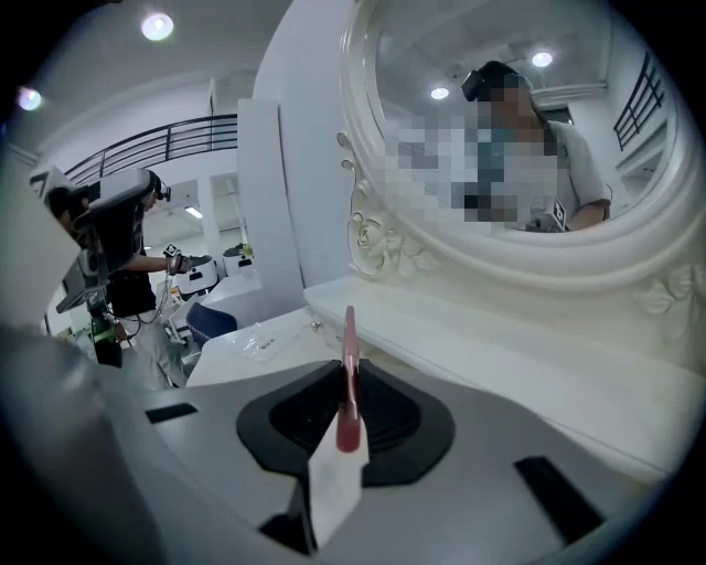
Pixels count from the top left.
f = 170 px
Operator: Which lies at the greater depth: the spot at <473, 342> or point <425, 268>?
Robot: It would be point <425, 268>.
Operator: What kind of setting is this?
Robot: A bright indoor room with white walls
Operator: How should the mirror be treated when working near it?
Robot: Avoid bumping its glass or its carved frame, as they could crack or chip.
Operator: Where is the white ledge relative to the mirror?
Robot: The white ledge is just below the round mirror.
